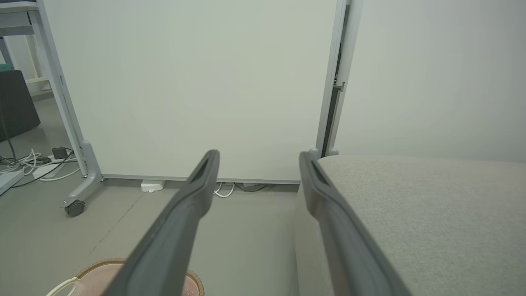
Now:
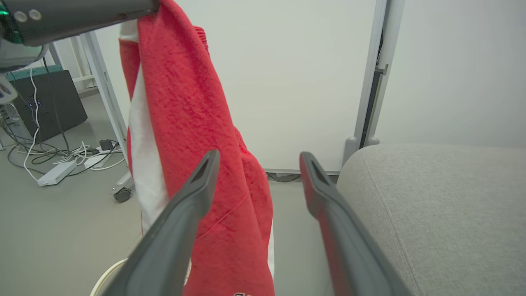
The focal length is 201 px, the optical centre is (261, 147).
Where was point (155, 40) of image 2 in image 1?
moved
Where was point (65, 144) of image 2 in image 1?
[12, 152]
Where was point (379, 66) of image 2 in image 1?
[337, 83]
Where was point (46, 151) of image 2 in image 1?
out of view
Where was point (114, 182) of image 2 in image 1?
[65, 194]
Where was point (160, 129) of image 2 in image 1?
moved
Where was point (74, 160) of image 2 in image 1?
[22, 170]
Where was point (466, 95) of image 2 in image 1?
[412, 112]
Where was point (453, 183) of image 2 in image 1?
[394, 191]
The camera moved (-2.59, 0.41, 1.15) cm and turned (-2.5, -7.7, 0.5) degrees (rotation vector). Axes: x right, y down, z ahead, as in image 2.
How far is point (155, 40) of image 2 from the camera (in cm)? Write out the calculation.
In image 1: it moved, so can't triangulate
Estimated depth ≈ 12.4 cm
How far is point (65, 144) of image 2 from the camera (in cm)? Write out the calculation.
In image 1: (12, 152)
Lens distortion: too large to triangulate
Estimated depth ≈ 140.7 cm
